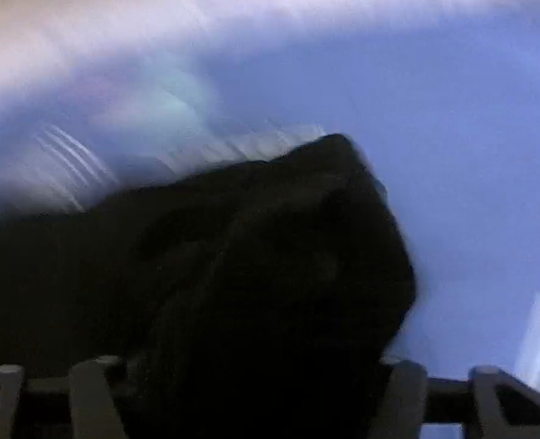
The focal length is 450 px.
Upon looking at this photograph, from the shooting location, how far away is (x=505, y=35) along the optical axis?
49.6 cm

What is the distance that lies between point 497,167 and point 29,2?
1214 mm

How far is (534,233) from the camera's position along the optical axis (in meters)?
0.242

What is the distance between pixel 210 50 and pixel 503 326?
19.80 inches

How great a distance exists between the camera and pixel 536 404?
7.0cm

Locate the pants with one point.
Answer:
(253, 268)

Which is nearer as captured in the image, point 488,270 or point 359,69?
point 488,270

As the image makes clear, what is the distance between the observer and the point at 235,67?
52.1 centimetres

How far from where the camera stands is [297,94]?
43.2 centimetres

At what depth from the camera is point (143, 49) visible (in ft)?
1.855

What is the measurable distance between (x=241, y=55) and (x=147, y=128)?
19.0 cm

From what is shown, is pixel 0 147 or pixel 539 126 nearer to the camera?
pixel 539 126

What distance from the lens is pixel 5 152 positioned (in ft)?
1.503

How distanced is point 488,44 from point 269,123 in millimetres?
307

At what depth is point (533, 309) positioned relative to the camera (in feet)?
0.665

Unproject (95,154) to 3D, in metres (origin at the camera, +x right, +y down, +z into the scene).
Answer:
(-0.166, -0.063, 0.408)

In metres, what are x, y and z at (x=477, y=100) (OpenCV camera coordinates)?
(0.190, -0.109, 0.373)

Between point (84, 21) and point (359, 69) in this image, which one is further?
point (84, 21)
